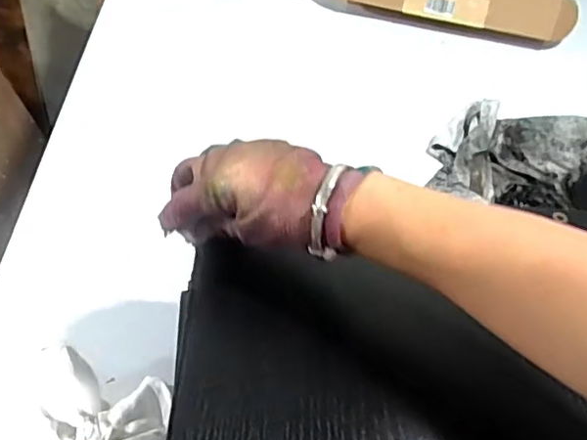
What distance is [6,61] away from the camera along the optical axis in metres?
1.501

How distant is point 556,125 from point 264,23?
528 mm

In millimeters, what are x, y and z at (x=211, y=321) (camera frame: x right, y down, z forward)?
(-55, 68, 393)

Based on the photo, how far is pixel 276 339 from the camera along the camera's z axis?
1.274 feet

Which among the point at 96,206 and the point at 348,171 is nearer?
the point at 348,171

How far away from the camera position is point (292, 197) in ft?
1.192

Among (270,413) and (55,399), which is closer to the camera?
(270,413)

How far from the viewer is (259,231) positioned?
0.372 metres

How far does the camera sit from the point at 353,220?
35.0 cm

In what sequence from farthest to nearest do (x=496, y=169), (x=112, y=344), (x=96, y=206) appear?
(x=496, y=169), (x=96, y=206), (x=112, y=344)

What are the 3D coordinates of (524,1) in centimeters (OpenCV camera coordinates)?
(40.4, -38.3, 104.0)

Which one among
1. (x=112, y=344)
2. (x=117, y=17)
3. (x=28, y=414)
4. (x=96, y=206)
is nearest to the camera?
(x=28, y=414)

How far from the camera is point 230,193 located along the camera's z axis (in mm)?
366

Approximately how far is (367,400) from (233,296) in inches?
4.56

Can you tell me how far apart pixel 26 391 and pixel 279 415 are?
0.968 feet

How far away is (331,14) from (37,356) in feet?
2.704

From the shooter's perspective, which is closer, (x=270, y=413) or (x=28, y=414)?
(x=270, y=413)

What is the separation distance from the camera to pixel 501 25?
103.4cm

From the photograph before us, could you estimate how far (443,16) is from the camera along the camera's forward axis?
104.7 cm

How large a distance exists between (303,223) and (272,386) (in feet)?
0.335

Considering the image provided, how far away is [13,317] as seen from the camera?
0.573 m

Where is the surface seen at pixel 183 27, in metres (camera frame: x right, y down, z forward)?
(-0.194, -0.338, 1.016)

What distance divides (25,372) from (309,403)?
0.317 m
